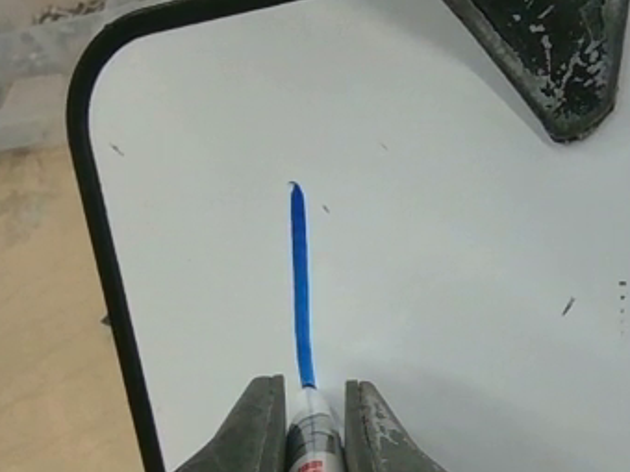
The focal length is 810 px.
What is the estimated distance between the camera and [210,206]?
18.0cm

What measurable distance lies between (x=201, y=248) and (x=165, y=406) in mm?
41

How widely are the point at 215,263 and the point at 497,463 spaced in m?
0.075

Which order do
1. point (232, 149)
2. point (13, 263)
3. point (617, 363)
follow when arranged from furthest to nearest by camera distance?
point (13, 263) → point (232, 149) → point (617, 363)

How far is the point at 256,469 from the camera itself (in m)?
0.096

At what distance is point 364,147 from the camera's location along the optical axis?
0.545 feet

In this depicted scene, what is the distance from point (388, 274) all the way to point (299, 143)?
3.3 cm

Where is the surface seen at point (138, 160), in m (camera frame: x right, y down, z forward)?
(-0.040, -0.017, 0.184)

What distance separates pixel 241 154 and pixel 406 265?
43 mm

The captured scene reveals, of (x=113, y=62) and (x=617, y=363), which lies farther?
(x=113, y=62)

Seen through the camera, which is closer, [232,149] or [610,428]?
[610,428]

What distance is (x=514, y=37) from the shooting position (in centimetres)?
14.2

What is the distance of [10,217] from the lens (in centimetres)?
47.9

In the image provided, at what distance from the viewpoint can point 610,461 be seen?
152 millimetres

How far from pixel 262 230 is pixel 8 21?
45.4 centimetres

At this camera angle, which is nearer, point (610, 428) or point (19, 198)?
point (610, 428)

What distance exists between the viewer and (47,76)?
503 millimetres

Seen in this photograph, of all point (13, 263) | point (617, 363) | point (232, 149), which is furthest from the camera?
point (13, 263)

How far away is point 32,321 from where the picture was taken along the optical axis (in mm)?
432

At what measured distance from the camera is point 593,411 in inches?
6.04

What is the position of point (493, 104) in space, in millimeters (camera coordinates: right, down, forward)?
(35, -25, 156)

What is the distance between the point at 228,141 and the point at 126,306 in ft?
0.159

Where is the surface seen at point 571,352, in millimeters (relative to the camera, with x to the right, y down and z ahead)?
(50, 23, 155)
